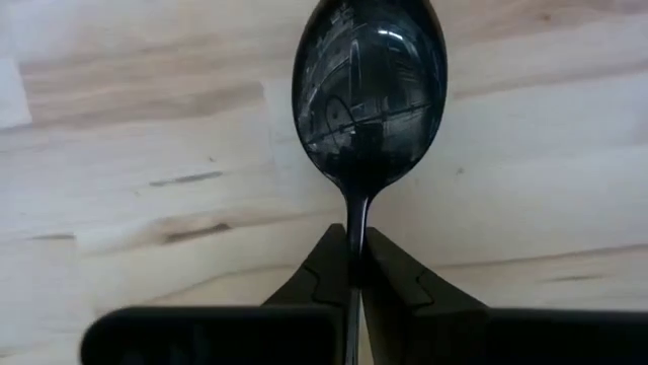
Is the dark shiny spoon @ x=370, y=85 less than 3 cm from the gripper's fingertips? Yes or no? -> No.
